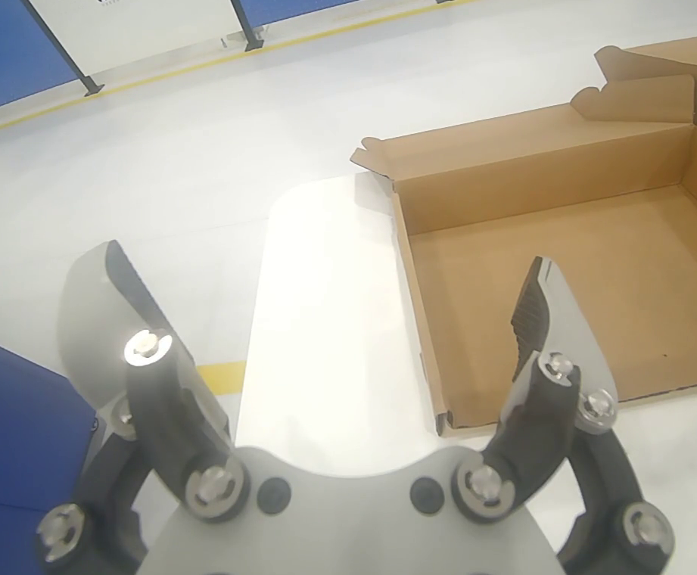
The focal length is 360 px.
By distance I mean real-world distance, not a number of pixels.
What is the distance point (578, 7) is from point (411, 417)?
2.808m

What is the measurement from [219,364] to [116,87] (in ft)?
9.325

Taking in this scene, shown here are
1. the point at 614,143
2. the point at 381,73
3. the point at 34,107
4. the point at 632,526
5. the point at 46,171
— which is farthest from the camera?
the point at 34,107

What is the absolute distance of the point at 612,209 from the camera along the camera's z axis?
14.20 inches

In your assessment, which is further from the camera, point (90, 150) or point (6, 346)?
point (90, 150)

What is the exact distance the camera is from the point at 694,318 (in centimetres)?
28.4

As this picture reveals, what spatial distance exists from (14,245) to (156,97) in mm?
1366

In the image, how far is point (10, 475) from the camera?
2.701 feet

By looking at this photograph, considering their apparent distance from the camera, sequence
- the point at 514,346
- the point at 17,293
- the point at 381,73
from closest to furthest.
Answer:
the point at 514,346 < the point at 17,293 < the point at 381,73

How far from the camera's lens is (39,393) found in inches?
36.33

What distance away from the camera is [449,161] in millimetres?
371

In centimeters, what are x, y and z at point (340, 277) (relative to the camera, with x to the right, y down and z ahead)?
(-0.8, -1.2, 39.6)

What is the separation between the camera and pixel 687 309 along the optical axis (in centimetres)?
29.0

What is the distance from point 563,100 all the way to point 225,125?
178.8 centimetres

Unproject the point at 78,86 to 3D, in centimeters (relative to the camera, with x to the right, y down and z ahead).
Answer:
(-236.8, -173.3, 292.1)

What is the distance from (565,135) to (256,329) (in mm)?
384

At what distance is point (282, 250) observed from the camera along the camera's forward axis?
17.02 inches

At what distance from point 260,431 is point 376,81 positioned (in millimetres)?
2092

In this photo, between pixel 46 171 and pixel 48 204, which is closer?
pixel 48 204

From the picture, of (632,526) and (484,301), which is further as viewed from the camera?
(484,301)

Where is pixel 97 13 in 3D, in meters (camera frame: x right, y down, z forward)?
(-1.857, -1.992, 2.364)

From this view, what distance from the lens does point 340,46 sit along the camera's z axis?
7.503ft

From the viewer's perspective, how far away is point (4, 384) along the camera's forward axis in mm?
827
